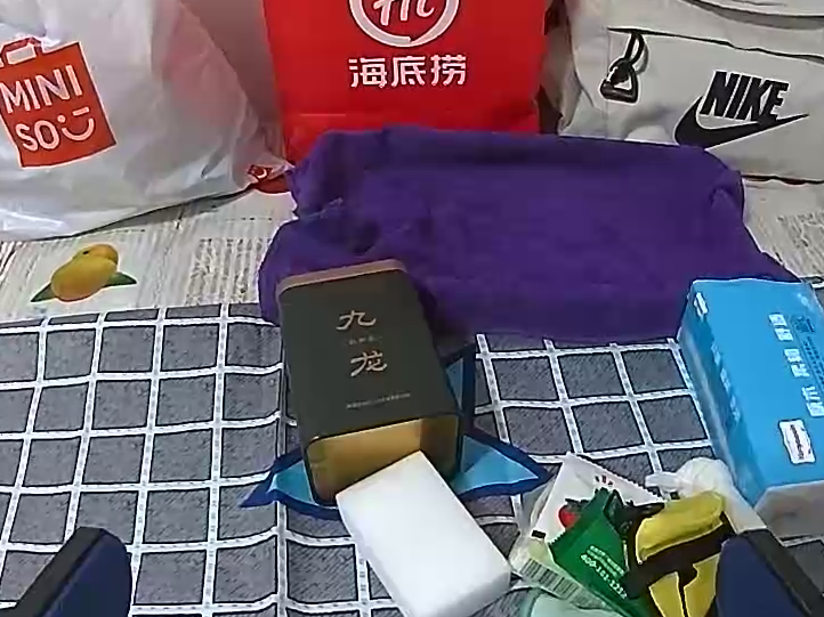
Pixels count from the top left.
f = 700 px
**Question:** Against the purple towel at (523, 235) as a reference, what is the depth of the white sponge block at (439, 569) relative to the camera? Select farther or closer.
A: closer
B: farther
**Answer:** A

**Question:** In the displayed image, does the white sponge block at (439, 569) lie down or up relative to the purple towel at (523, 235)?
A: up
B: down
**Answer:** B

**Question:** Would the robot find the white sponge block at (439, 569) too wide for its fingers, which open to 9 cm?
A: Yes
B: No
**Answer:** B

